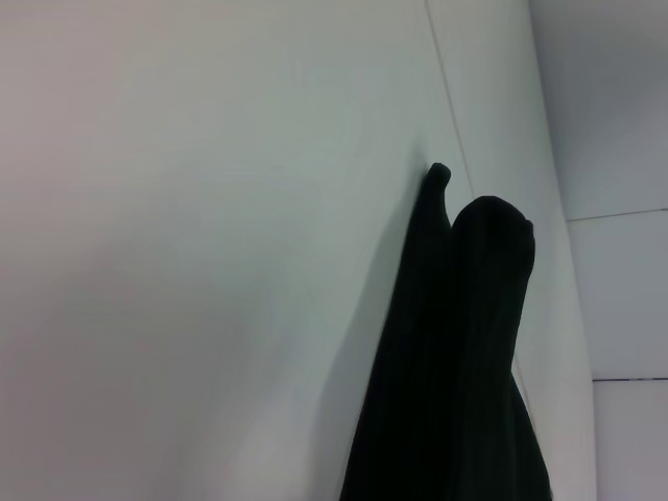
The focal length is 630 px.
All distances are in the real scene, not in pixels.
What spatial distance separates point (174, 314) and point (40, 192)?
0.134 ft

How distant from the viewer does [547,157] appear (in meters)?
0.932

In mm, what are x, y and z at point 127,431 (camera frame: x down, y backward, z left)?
(34, -124, 38)

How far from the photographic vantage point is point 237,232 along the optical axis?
166mm

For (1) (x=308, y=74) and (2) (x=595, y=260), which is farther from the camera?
(2) (x=595, y=260)

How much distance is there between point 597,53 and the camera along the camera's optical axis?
92.8 cm

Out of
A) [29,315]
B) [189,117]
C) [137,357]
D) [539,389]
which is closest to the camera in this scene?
[29,315]

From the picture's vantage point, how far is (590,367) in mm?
1219

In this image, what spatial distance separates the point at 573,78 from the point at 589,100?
4.2 centimetres

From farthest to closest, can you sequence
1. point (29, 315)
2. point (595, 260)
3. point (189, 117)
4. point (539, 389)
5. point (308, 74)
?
point (595, 260), point (539, 389), point (308, 74), point (189, 117), point (29, 315)

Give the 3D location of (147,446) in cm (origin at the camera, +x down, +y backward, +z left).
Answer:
(3.9, -12.9, 3.6)

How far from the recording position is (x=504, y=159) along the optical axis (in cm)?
58.4

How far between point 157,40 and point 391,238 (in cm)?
15.7

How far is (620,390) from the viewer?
1217 millimetres

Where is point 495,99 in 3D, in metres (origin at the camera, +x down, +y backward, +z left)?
(-0.138, -0.571, -0.150)

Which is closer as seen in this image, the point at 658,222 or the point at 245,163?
the point at 245,163

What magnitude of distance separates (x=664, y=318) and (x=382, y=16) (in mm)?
1032

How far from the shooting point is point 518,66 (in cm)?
74.8

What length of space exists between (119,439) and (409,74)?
261mm

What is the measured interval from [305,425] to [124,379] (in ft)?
0.254

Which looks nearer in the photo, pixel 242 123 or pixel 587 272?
pixel 242 123

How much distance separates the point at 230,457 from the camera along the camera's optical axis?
0.503ft

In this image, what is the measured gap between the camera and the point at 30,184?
0.110 metres
